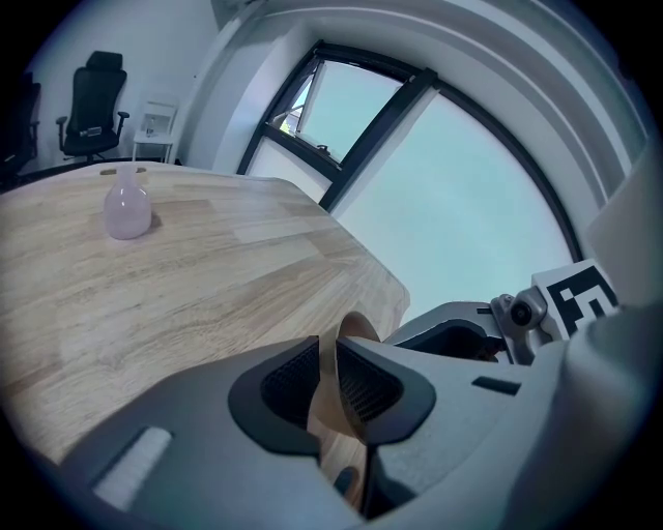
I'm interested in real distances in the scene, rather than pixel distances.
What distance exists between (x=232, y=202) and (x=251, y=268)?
213 millimetres

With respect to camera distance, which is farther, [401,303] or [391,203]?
[391,203]

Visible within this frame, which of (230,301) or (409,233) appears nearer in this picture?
(230,301)

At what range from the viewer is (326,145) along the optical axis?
3.804 feet

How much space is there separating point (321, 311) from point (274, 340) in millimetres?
105

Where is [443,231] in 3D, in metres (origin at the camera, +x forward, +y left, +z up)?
(0.781, -0.664, 0.176)

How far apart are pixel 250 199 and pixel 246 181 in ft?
0.412

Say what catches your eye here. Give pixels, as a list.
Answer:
- slanted window [414, 136]

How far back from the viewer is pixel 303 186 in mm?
1078

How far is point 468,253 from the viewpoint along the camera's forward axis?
2.428 ft

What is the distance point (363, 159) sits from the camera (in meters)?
0.795

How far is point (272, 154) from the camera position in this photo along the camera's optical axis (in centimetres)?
111.7

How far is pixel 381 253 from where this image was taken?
983 mm

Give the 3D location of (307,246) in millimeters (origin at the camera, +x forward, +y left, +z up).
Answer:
(396, 57, 38)

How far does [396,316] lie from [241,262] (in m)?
0.415

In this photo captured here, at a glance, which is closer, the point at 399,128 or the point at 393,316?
the point at 393,316

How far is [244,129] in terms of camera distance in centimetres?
94.6

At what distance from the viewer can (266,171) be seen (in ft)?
3.913
